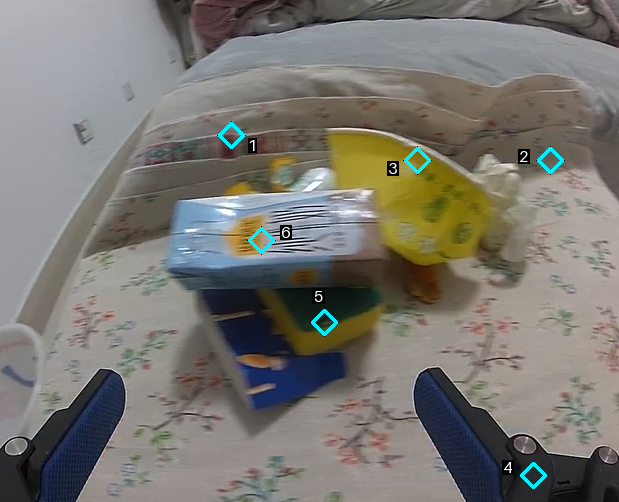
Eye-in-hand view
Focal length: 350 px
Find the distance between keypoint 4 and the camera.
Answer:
2.0 inches
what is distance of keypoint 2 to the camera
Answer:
13.5 inches
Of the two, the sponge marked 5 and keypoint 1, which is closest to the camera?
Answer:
the sponge marked 5
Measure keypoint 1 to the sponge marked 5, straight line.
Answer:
7.9 inches
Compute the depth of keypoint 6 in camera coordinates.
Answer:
7.3 inches
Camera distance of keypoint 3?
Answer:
8.5 inches
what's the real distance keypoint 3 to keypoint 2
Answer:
10.5 inches
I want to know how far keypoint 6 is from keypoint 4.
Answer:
6.3 inches
